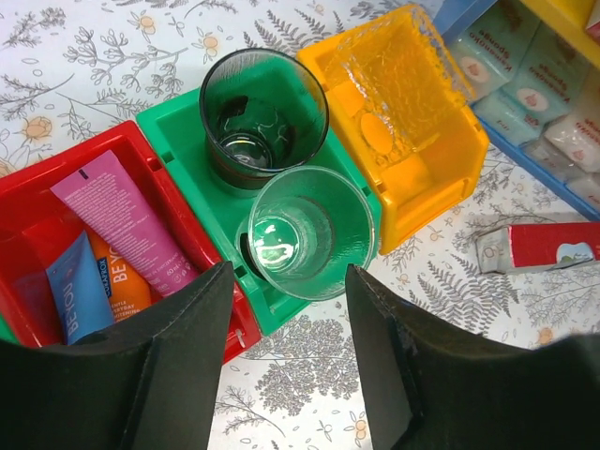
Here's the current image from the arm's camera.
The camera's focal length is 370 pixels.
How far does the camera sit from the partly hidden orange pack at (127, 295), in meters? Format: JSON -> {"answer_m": 0.256}
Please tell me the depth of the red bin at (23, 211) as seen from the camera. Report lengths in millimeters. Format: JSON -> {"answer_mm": 239}
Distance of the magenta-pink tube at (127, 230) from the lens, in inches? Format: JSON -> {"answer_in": 9.6}
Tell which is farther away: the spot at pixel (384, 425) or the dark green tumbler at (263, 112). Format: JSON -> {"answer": "dark green tumbler at (263, 112)"}
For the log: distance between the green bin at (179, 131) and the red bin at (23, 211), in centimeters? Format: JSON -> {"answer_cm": 11.4}
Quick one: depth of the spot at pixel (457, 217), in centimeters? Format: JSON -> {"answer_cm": 39.0}
